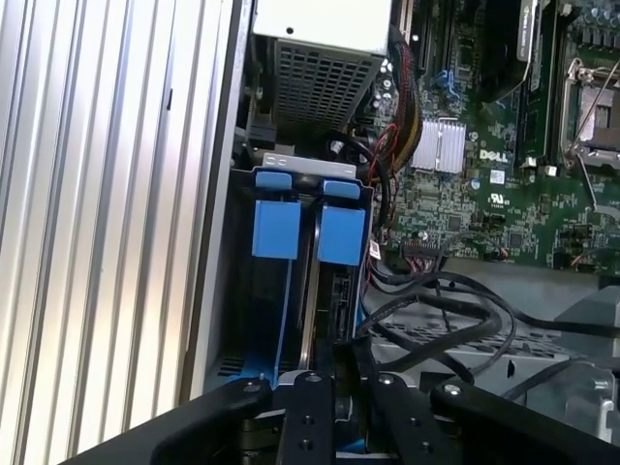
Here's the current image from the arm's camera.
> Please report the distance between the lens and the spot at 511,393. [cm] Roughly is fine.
24
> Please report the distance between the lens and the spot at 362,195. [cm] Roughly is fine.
18
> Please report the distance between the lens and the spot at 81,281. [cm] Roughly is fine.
30
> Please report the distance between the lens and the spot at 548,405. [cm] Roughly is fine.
23
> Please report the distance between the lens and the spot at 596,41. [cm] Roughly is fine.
35
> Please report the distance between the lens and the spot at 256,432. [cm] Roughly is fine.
10
